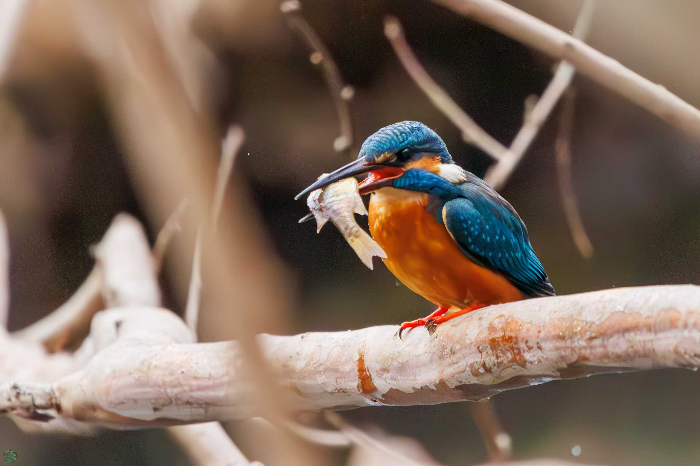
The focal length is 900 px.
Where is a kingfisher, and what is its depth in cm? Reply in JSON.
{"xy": [442, 226], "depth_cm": 40.3}
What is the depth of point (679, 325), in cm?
33.1
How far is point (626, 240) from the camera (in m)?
0.508
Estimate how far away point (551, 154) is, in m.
0.528
